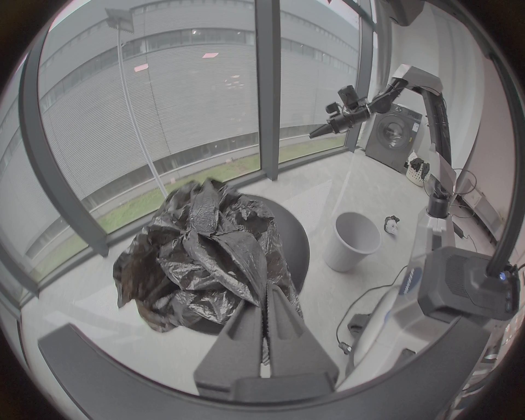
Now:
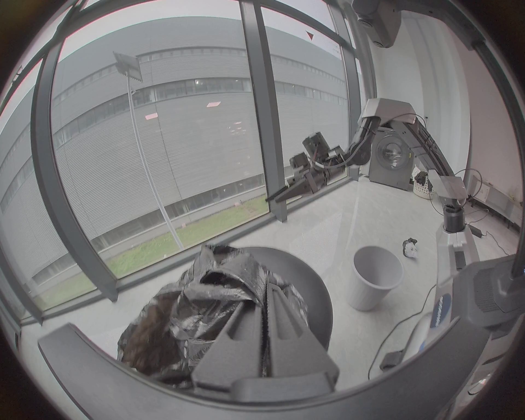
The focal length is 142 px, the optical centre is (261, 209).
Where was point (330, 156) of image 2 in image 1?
moved
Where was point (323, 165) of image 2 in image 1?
moved
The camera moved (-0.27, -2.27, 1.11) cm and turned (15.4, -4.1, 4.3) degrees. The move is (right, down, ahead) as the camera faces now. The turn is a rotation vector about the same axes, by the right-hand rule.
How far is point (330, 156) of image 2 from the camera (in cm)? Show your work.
Match in image 1: it moved, so can't triangulate
Estimated depth ≈ 32.2 cm
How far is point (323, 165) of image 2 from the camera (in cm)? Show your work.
Match in image 1: it moved, so can't triangulate
Estimated depth ≈ 31.3 cm
